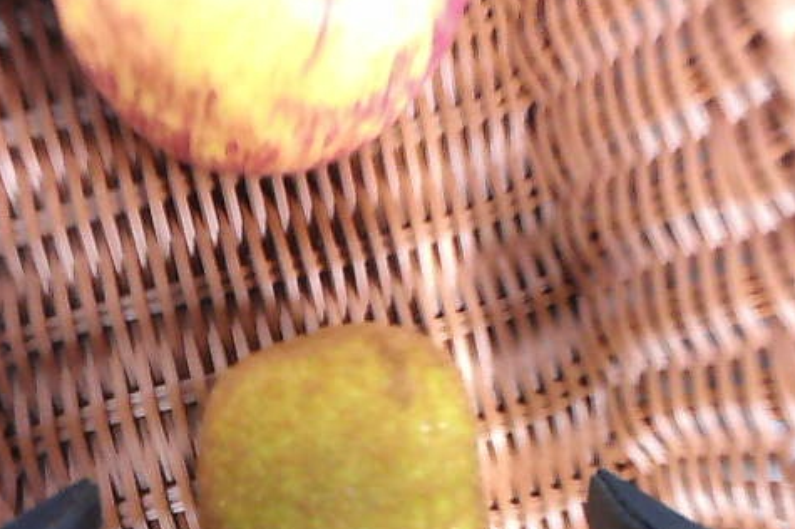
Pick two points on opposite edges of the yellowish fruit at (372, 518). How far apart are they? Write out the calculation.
Actual size ~ 4.7 cm
Edge pixels: (200, 518), (487, 518)
Size in the image = 487 - 200 = 287 px
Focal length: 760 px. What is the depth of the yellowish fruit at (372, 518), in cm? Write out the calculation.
Depth = focal length * actual size / size in the image = 760 * 4.7 / 287 = 12.4 cm
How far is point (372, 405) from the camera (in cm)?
11.9
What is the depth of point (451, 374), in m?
0.130
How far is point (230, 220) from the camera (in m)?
0.166
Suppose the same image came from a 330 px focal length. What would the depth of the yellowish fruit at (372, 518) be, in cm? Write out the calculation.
Depth = focal length * actual size / size in the image = 330 * 4.7 / 287 = 5.4 cm
